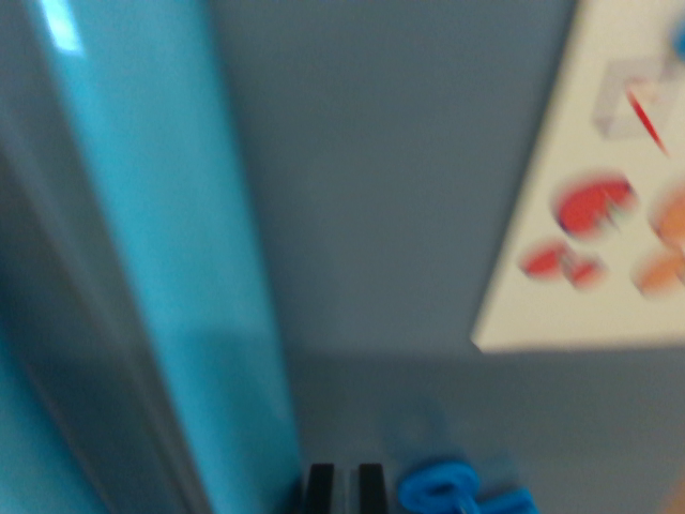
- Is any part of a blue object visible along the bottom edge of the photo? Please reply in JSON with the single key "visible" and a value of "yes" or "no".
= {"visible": "yes"}
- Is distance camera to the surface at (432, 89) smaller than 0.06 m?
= No
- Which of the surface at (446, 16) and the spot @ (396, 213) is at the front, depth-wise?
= surface at (446, 16)
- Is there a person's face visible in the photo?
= No, there is no person's face visible in the photo.
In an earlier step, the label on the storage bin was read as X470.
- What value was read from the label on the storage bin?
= The label on the storage bin was read as X470.
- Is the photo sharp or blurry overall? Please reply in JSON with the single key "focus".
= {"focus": "blurry"}
